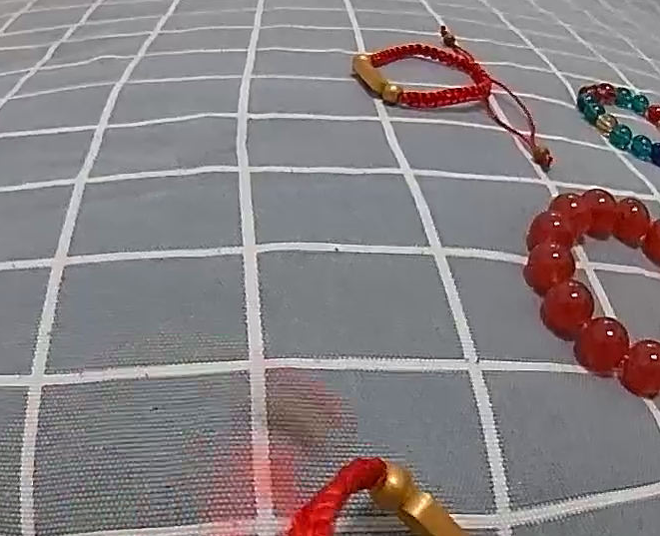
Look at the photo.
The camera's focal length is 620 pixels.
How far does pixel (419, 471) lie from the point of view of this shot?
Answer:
The camera is 11.6 centimeters from pixel (419, 471).
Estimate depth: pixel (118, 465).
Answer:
Maybe 11.0 centimeters.
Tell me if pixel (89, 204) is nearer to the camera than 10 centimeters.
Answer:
nope
